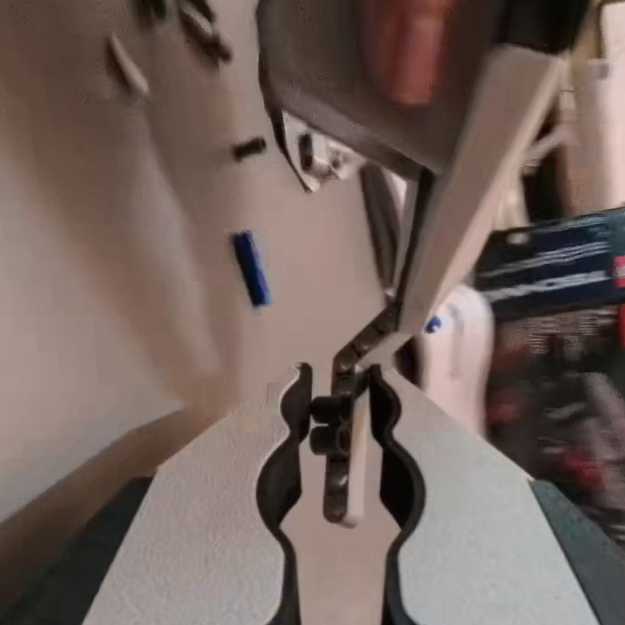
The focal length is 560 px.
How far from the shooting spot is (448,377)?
1.042 feet

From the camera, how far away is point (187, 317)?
163 mm

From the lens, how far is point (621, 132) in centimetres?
46.4

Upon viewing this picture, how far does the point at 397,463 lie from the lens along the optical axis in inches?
3.81

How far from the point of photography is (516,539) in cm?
7.6

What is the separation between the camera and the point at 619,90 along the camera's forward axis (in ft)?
1.524

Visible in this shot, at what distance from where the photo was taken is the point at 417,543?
76 millimetres

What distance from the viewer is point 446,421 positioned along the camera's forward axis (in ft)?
0.346
